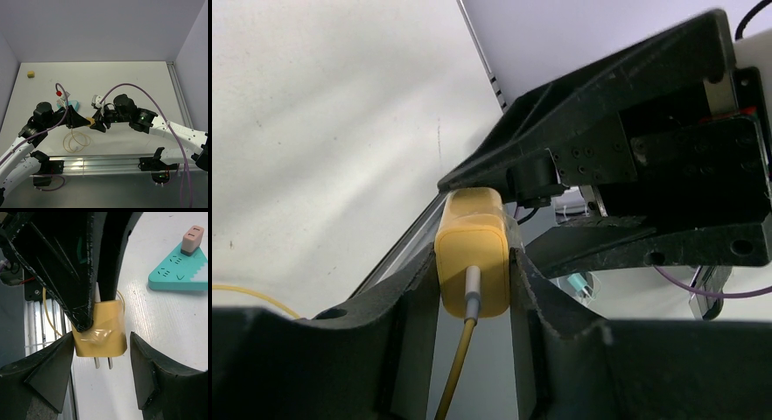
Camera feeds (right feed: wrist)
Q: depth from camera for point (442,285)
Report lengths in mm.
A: roughly 135 millimeters
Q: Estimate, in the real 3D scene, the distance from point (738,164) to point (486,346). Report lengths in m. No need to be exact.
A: roughly 0.48 meters
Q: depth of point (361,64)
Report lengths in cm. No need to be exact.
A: roughly 41 centimeters
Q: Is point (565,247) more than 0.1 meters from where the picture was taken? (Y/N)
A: Y
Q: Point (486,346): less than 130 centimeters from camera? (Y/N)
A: Y
